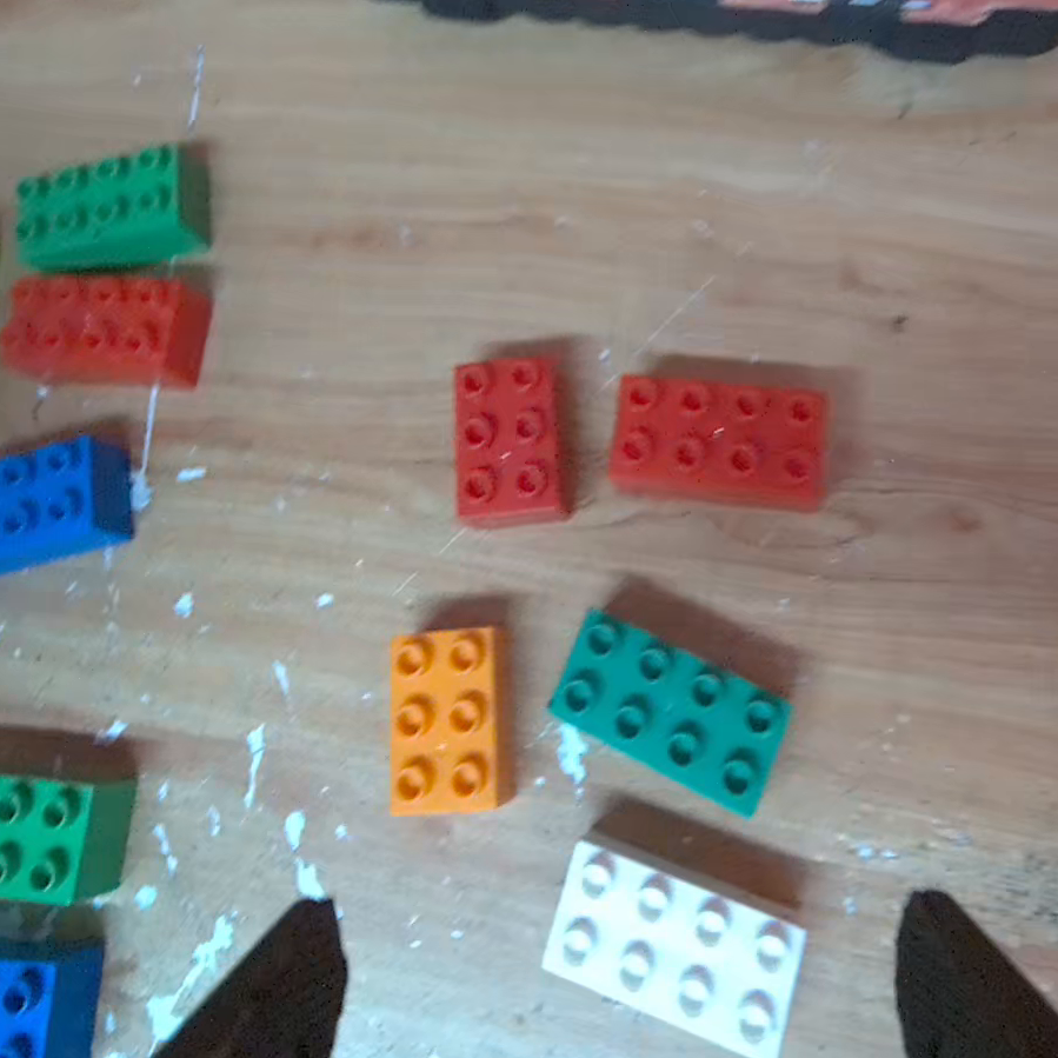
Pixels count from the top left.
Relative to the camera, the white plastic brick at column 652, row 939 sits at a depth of 21.0cm.
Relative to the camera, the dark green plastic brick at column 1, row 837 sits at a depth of 23.9cm.
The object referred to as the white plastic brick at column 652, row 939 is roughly 6.5cm long.
